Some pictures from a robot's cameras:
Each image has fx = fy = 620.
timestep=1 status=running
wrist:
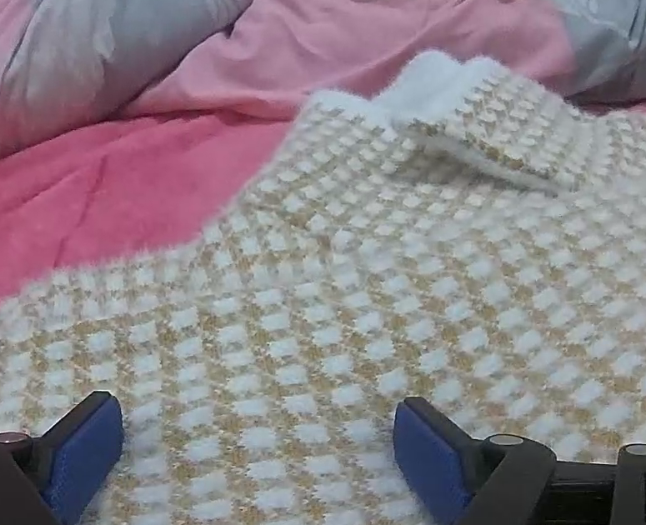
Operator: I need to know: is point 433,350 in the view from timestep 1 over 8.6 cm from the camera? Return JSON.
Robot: {"estimate": true}
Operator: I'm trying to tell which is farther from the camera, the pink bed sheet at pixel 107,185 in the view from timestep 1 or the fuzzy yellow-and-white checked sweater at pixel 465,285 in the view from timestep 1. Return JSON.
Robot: {"estimate": "pink bed sheet"}
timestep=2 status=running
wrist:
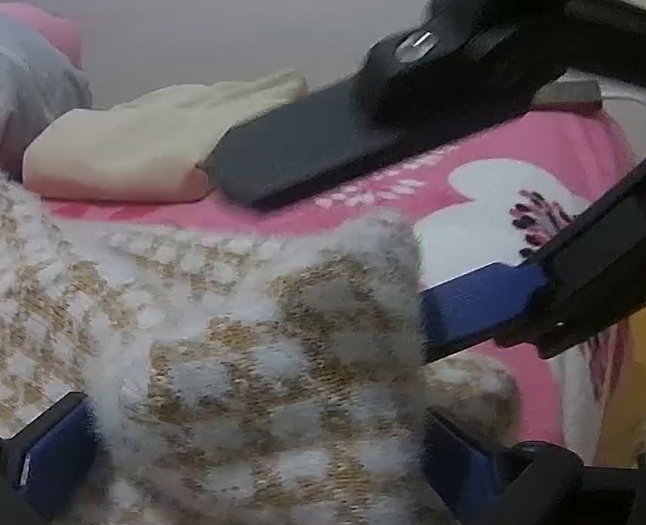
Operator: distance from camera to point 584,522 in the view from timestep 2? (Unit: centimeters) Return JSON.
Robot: {"estimate_cm": 8.9}
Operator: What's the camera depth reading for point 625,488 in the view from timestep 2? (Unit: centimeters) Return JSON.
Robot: {"estimate_cm": 8.8}
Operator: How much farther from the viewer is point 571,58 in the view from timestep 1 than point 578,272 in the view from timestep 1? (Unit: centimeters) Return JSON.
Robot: {"estimate_cm": 16.8}
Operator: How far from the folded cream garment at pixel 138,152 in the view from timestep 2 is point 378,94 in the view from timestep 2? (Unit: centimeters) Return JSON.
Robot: {"estimate_cm": 49.0}
